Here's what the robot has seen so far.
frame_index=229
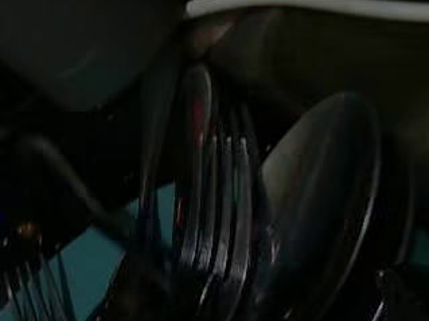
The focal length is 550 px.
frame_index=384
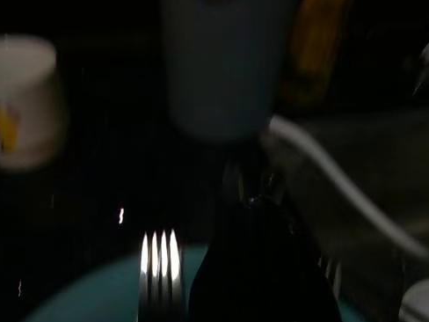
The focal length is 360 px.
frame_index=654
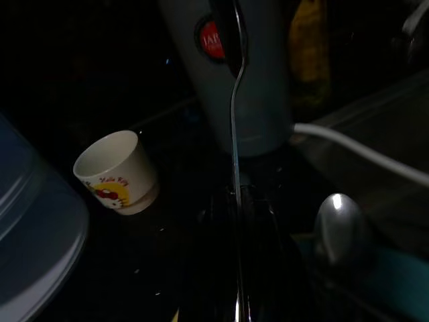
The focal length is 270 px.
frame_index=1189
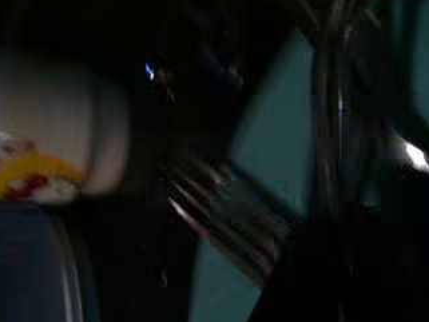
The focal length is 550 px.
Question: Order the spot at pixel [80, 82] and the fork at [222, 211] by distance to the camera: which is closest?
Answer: The fork at [222, 211].

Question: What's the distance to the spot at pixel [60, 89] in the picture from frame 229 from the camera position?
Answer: Roughly 0.345 metres.

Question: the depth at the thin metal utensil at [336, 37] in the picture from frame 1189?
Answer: Roughly 0.112 metres.

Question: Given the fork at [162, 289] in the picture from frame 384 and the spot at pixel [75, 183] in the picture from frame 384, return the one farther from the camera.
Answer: The spot at pixel [75, 183] in the picture from frame 384.

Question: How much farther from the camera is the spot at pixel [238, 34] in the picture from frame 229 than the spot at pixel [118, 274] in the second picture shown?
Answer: 0.147 metres.

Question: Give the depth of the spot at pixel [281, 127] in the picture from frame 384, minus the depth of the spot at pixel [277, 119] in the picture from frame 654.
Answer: 0.051 metres.

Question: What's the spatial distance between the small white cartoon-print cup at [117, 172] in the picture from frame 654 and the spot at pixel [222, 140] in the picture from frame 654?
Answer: Roughly 0.138 metres.

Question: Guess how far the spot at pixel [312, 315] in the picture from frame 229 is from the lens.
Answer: Roughly 0.117 metres.

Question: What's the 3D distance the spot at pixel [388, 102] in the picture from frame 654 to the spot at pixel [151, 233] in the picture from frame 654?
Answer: Roughly 0.380 metres.

